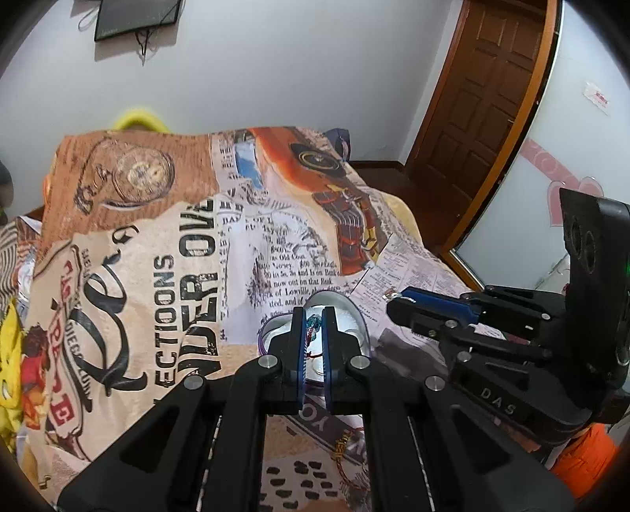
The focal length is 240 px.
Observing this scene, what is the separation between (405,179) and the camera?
2031 mm

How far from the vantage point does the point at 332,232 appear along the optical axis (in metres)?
0.33

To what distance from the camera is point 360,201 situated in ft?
1.46

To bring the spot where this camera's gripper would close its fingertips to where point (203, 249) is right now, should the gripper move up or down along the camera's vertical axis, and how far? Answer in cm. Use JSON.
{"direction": "up", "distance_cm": 4.0}

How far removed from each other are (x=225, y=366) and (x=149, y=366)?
0.07 meters

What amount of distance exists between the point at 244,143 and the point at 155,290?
50.3 cm

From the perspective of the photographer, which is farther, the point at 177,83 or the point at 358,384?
the point at 177,83

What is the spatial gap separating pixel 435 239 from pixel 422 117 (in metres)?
1.11

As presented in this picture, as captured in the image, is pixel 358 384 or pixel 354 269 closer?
pixel 358 384

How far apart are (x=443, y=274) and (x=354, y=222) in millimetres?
162

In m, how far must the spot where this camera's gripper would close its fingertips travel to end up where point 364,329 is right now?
0.10

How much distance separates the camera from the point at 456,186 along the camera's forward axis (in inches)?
64.39

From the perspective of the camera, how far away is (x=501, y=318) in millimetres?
121

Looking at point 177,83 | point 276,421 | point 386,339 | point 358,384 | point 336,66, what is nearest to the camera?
point 358,384

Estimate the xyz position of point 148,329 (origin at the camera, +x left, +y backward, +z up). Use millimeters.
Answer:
(155, -177, -70)

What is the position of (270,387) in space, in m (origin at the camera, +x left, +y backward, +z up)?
(0.015, -0.070, -0.044)

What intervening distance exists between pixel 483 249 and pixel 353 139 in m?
1.20

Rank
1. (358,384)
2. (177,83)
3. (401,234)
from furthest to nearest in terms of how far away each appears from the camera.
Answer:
1. (177,83)
2. (401,234)
3. (358,384)

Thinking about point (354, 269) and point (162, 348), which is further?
point (354, 269)

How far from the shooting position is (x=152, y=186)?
355 millimetres

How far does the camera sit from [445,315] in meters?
0.12

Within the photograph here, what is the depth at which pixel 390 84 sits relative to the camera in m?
1.41

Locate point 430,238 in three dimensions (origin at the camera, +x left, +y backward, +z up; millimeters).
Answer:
(-756, -1471, 101)

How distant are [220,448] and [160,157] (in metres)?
0.50

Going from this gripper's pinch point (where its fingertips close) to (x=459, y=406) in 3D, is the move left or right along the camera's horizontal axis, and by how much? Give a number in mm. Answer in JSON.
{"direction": "right", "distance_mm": 43}

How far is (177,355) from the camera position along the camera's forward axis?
17.7 cm

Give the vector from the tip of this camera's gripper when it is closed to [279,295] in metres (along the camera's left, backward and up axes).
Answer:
(0.038, -0.118, -0.008)
